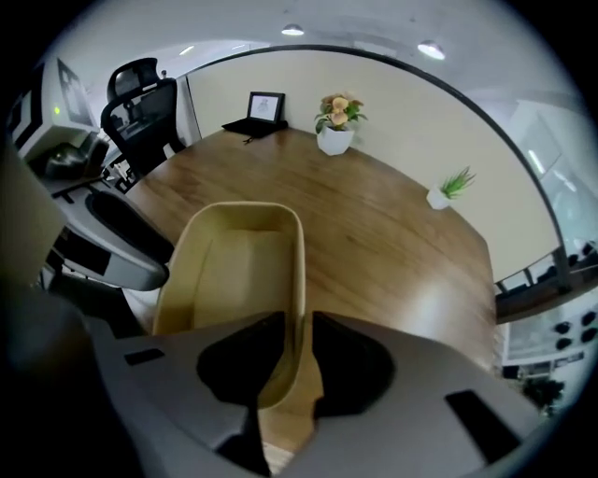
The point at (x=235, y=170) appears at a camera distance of 10.5in.
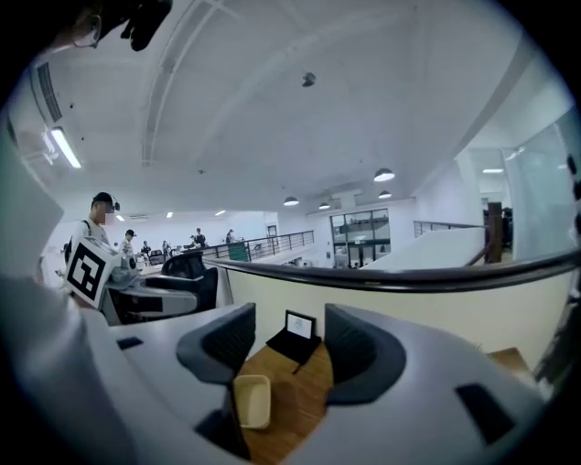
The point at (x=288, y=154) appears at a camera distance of 138.1in.
